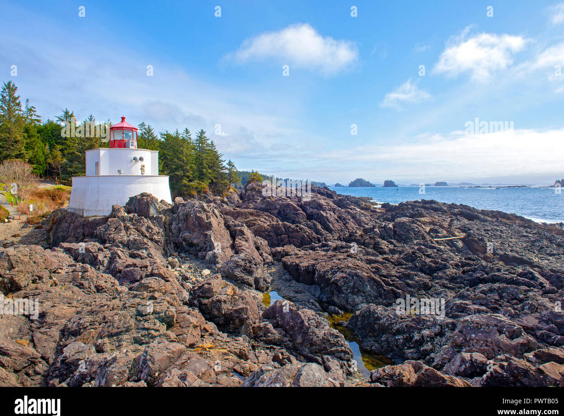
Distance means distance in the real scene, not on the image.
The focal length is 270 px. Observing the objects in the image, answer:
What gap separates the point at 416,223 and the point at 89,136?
45112 mm

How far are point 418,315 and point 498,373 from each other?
531 cm

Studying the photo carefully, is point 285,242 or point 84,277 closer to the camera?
point 84,277

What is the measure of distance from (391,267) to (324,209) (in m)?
15.4

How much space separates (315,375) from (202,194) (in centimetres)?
3854

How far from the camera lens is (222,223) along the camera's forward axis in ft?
78.1

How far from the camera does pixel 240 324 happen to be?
35.5 ft

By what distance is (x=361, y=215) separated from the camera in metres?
37.4

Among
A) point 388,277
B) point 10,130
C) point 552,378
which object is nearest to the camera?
point 552,378

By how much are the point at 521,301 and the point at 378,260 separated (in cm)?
770

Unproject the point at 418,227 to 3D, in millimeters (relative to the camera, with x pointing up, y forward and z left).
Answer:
(-1877, 25107, -12890)

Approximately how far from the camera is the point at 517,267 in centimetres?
1653

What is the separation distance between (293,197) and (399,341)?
1145 inches

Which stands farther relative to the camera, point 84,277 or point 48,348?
point 84,277

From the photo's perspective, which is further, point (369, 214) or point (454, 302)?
point (369, 214)

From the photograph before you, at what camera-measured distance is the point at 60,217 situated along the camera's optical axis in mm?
23283

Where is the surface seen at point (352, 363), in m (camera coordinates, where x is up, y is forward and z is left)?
(-5.74, 9.82, -2.61)

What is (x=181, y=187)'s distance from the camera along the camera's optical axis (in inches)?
1629

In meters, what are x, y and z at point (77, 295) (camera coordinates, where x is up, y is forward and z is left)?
(-3.39, 10.44, 7.88)

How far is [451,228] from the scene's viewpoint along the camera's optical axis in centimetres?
3097

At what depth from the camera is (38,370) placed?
22.6 feet

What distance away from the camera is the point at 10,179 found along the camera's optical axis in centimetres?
3042

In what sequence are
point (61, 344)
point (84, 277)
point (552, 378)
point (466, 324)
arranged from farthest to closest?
point (84, 277)
point (466, 324)
point (61, 344)
point (552, 378)
